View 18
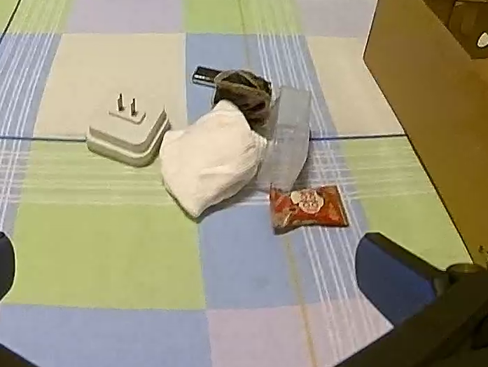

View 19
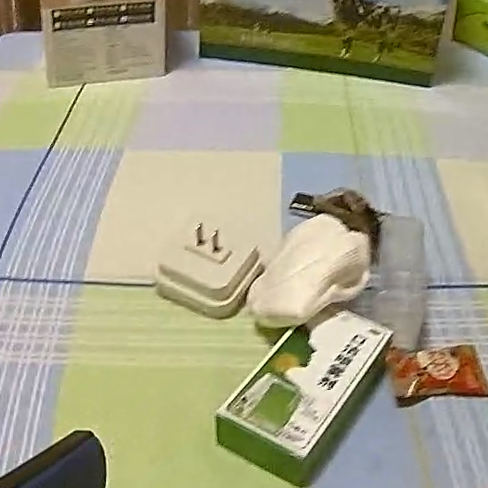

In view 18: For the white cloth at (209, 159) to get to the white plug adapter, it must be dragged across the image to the left.
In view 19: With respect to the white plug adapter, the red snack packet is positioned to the right in the frame.
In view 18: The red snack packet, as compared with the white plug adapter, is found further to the right in the image.
